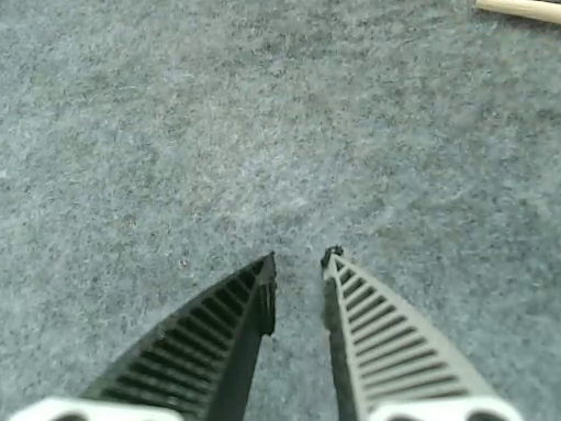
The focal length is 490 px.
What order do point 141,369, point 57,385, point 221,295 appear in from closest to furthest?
point 141,369 < point 221,295 < point 57,385

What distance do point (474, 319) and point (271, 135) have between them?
0.298 ft

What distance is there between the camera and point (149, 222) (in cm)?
18.8

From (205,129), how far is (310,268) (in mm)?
69

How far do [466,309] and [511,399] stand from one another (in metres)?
0.025

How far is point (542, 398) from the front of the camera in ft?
0.433

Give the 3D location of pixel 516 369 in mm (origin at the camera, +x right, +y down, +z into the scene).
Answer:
(64, 43, 136)

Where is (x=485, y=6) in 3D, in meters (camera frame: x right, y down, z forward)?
(0.069, -0.068, 0.163)

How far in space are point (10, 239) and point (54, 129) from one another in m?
0.050

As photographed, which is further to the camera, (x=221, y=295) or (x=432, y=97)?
(x=432, y=97)

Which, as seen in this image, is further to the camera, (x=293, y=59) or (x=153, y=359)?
(x=293, y=59)

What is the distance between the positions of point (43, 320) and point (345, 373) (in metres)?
0.145

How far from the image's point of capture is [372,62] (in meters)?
0.174

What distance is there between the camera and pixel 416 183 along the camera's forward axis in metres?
0.158

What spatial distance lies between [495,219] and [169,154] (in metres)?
0.119

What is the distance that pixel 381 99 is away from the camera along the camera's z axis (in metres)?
0.169

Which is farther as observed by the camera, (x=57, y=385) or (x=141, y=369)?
(x=57, y=385)

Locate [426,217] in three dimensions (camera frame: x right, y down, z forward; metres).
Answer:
(0.046, 0.002, 0.154)

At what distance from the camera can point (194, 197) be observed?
0.603 ft

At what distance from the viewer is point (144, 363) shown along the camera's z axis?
9.0cm

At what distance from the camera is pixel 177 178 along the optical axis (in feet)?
0.620

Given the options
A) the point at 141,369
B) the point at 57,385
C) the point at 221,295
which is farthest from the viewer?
the point at 57,385

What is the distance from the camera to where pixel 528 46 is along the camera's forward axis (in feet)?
0.515
